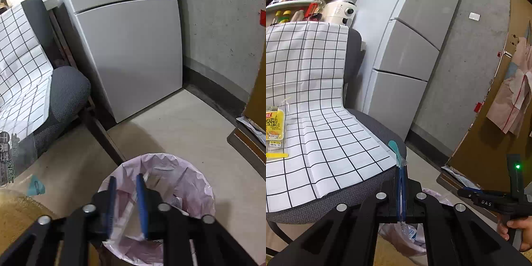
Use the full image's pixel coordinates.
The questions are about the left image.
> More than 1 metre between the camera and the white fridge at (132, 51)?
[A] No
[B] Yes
[A] No
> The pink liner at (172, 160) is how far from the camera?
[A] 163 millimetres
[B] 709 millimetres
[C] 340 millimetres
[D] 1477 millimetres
[C] 340 millimetres
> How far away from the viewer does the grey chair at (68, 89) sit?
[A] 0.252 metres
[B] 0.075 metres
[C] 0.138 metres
[A] 0.252 metres
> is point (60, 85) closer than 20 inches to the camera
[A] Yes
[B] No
[A] Yes
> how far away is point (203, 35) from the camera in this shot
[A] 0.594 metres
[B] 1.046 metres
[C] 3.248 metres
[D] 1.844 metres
[A] 0.594 metres
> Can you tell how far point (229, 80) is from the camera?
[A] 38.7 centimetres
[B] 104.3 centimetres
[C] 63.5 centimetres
[C] 63.5 centimetres
